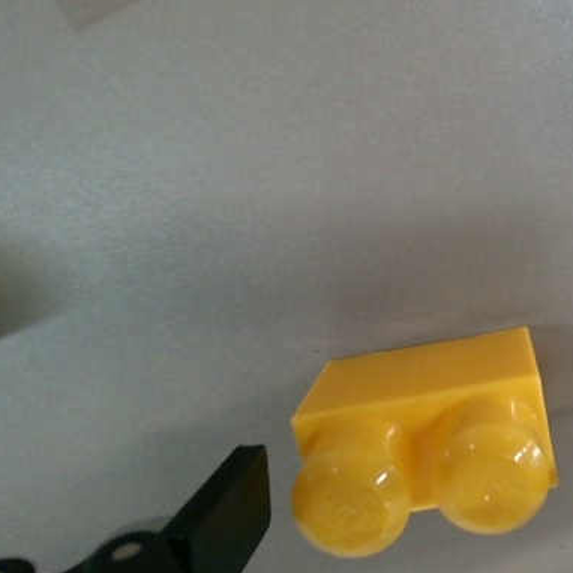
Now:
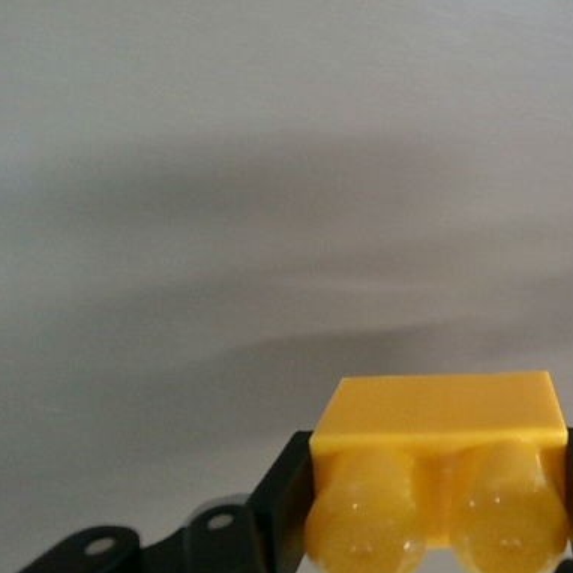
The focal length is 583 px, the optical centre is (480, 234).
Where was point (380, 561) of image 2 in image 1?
moved
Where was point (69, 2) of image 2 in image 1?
out of view
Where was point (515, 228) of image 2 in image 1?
out of view
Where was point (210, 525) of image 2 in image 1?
on the gripper
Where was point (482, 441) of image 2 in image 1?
moved
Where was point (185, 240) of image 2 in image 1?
out of view
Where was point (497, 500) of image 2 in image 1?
moved
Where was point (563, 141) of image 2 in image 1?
out of view
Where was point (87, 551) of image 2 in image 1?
on the gripper
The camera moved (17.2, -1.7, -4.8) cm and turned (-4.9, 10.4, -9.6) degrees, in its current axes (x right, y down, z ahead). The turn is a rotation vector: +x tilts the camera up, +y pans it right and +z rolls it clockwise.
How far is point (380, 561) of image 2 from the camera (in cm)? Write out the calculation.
In image 1: it moved, so can't triangulate
Estimated depth ≈ 12.5 cm
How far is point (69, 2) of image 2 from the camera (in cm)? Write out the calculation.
In image 1: out of view, so can't triangulate
Estimated depth ≈ 20.3 cm
